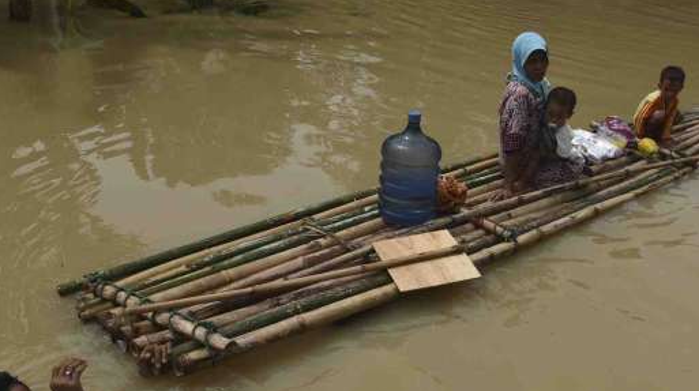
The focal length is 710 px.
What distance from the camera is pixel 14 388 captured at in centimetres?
243

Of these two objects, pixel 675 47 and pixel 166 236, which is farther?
pixel 675 47

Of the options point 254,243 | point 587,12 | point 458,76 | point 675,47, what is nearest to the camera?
point 254,243

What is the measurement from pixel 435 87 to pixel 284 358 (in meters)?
4.77

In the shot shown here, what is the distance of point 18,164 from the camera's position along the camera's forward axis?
5.12 m

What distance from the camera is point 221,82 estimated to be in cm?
721

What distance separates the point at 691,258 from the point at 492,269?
1.27 m

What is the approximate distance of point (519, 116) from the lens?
432 cm

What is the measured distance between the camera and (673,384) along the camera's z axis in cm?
311

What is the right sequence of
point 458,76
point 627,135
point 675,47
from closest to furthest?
point 627,135
point 458,76
point 675,47

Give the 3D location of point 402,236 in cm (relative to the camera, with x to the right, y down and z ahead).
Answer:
(29, 22, 386)

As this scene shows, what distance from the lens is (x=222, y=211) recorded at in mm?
4609

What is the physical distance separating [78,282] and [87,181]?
159 centimetres

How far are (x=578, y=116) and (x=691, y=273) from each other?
3.00 m

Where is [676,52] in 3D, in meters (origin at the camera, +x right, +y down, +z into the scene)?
(4.40, -1.93, 9.40)

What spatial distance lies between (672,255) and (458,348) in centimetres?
174

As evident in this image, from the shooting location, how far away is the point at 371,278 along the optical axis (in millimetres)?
3519

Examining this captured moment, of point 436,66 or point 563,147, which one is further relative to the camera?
point 436,66

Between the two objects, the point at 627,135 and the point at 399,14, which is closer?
the point at 627,135

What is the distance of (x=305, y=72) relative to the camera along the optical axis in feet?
25.3

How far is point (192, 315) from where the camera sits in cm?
311

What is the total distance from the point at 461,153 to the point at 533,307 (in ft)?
7.55

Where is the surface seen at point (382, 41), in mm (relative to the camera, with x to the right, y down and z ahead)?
(431, -2023, 9309)
